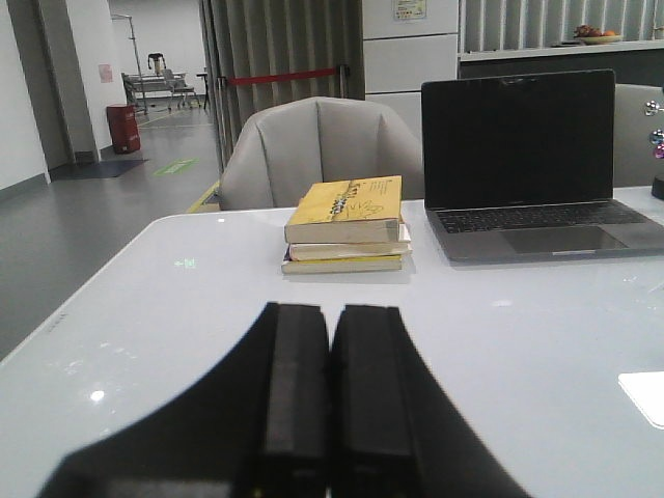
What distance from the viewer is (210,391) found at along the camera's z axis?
0.080m

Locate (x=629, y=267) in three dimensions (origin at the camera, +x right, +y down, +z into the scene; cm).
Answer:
(35.2, 4.9, 61.0)

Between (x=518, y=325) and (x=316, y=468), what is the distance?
1.567ft

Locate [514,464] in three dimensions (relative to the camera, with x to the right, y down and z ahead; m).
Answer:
(0.121, 0.160, 0.344)

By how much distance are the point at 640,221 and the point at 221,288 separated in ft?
1.922

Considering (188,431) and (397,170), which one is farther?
(397,170)

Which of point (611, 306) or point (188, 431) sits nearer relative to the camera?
point (188, 431)

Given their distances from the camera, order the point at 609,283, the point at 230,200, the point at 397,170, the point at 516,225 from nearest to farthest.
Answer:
the point at 609,283 < the point at 516,225 < the point at 230,200 < the point at 397,170

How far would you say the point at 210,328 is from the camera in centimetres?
54.5

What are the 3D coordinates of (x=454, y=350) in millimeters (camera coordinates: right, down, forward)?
(113, 115, 472)

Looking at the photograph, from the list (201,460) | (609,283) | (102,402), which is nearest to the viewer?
(201,460)

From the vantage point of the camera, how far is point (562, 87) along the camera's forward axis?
80.4 cm

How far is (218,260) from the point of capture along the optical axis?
0.722m

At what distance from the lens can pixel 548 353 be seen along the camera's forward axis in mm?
459

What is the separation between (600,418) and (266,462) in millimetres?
386

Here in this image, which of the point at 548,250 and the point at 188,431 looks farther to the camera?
the point at 548,250

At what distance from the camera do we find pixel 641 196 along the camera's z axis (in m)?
0.862

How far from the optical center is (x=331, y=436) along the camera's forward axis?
0.076 m

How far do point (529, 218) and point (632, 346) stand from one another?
33.1 cm

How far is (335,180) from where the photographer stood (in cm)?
123.3

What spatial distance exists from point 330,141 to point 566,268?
716 millimetres

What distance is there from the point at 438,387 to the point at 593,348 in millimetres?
441

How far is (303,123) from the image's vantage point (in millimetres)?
1208
